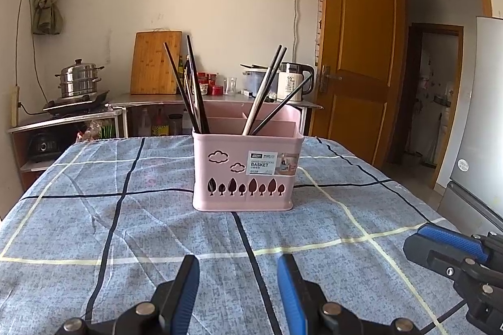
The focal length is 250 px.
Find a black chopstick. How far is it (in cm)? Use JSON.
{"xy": [187, 100], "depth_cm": 30.5}
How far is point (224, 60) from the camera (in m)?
1.521
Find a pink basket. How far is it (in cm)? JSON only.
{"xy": [241, 173], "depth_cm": 33.2}
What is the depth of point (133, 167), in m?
0.457
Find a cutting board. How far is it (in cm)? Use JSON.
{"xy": [151, 65], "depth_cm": 137.8}
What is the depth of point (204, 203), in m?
0.349
